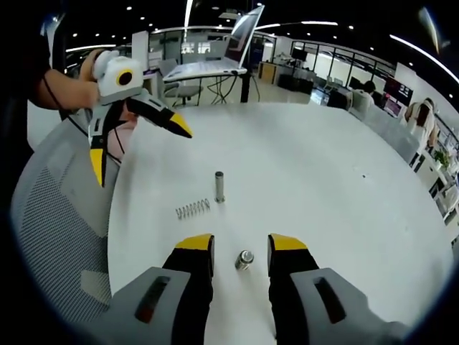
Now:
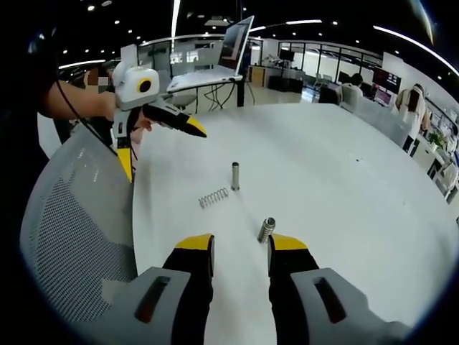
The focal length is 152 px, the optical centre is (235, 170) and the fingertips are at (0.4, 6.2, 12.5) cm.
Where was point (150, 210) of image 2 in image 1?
[127, 214]
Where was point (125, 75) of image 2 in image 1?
[107, 65]
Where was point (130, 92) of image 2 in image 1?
[109, 85]
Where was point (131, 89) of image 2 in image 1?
[110, 81]
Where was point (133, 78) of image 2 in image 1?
[112, 70]
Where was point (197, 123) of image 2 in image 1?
[183, 121]
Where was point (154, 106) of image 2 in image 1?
[137, 99]
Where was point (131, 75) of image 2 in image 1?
[112, 65]
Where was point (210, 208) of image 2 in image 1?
[188, 219]
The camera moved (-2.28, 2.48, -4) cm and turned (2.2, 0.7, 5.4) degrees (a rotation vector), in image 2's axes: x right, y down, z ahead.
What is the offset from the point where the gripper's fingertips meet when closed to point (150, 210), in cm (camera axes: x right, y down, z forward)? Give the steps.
In image 1: (127, 214)
Lens distortion: too large to triangulate
Depth ≈ 23.5 cm
Right of the camera ≈ -15.3 cm
Down from the camera ≈ 7.2 cm
From the fingertips = (right, down, depth) − fingertips = (-15.3, 7.2, 23.5) − (0.4, 6.2, 12.5) = (-15.7, 1.0, 11.0) cm
Is that point where the fingertips would close? no
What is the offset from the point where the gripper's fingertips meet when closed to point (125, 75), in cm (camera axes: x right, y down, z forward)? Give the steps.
In image 1: (107, 65)
Lens distortion: too large to triangulate
Depth ≈ 13.9 cm
Right of the camera ≈ -15.3 cm
Down from the camera ≈ -13.3 cm
From the fingertips = (right, down, depth) − fingertips = (-15.3, -13.3, 13.9) − (0.4, 6.2, 12.5) = (-15.7, -19.5, 1.4) cm
Is that point where the fingertips would close? no
